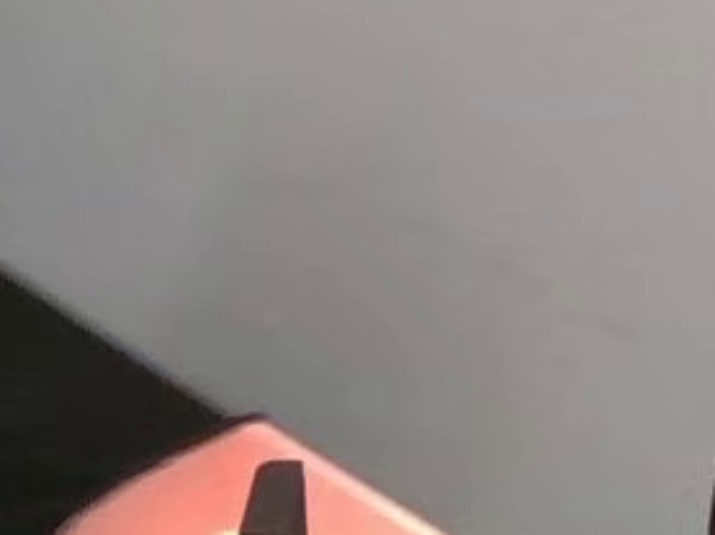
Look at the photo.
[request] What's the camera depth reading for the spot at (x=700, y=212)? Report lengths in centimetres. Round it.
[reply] Approximately 47 centimeters
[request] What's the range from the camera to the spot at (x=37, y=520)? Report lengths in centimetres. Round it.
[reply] Approximately 58 centimeters
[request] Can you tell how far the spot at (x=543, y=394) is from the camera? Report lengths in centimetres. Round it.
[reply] Approximately 55 centimeters
